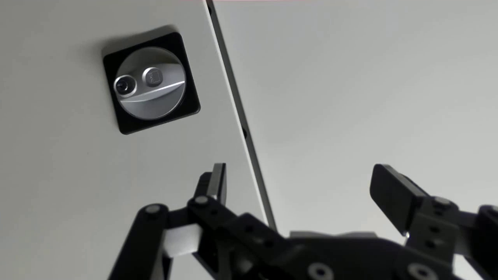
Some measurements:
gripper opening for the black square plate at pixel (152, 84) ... 8.9 cm.
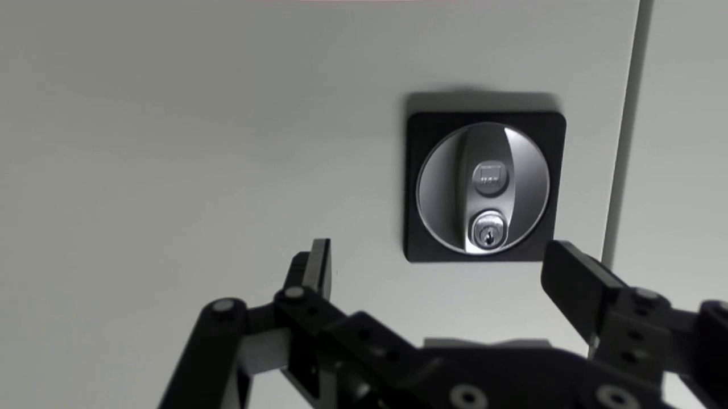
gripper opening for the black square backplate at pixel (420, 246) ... 8.8 cm.
